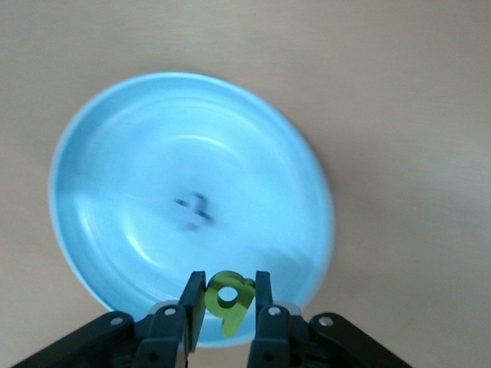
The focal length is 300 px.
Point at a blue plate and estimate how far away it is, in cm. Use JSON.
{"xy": [181, 176], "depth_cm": 21.8}
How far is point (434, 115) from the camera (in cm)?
18.4
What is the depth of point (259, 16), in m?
0.185
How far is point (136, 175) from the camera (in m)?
0.223
